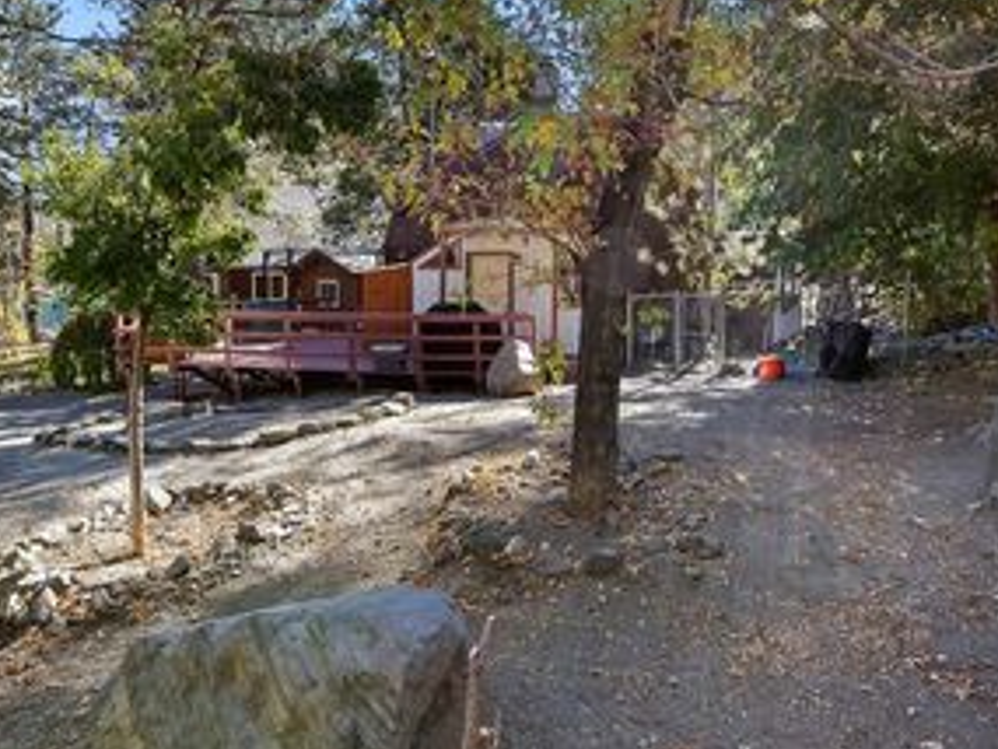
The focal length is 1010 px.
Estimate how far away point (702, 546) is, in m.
5.254
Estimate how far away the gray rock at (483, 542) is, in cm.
551.4
